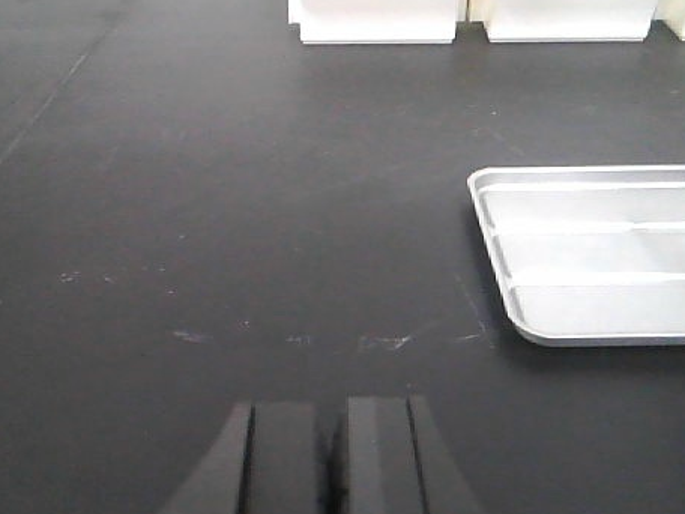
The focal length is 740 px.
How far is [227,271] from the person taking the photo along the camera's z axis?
36.7 cm

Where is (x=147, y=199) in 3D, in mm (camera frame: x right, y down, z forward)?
(-111, -33, 422)

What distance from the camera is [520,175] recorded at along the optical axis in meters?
0.43

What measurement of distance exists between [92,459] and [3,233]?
0.17 m

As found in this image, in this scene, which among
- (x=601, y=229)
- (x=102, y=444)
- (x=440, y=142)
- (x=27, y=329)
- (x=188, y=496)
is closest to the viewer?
(x=188, y=496)

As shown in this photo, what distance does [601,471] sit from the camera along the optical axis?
26.8 centimetres

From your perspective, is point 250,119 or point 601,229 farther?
point 250,119

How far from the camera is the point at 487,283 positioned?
0.36 m

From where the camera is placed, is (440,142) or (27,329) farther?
(440,142)

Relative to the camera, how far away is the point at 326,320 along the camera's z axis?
1.101 feet

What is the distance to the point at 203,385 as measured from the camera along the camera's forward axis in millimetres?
303

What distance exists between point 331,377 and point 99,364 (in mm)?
99

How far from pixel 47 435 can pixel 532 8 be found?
0.49 metres

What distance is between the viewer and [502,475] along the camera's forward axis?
267 millimetres

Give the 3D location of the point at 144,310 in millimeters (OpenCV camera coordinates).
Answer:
(-92, 25, 342)

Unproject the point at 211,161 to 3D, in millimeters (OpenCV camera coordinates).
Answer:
(-82, -59, 459)

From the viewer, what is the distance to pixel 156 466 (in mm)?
270

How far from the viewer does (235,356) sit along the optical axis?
0.32m

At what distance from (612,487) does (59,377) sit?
219 mm

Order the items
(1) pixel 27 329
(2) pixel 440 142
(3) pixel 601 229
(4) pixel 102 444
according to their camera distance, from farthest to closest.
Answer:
(2) pixel 440 142, (3) pixel 601 229, (1) pixel 27 329, (4) pixel 102 444

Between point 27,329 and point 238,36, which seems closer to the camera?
point 27,329

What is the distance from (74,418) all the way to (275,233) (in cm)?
14.7

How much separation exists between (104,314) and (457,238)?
0.18 meters
